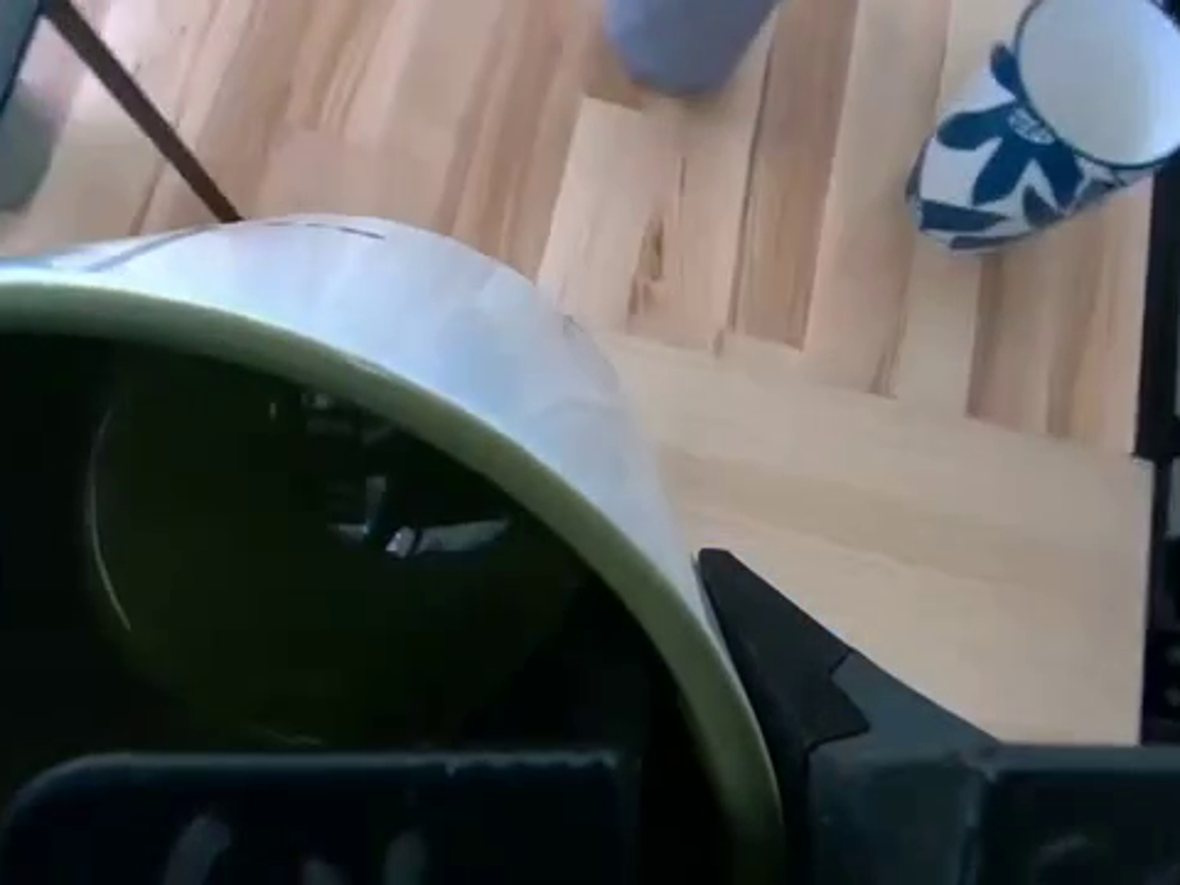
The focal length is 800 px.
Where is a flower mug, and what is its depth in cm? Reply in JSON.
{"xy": [1075, 111], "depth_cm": 30.9}
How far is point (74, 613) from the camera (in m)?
0.128
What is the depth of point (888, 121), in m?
0.420
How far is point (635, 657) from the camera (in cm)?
7.2
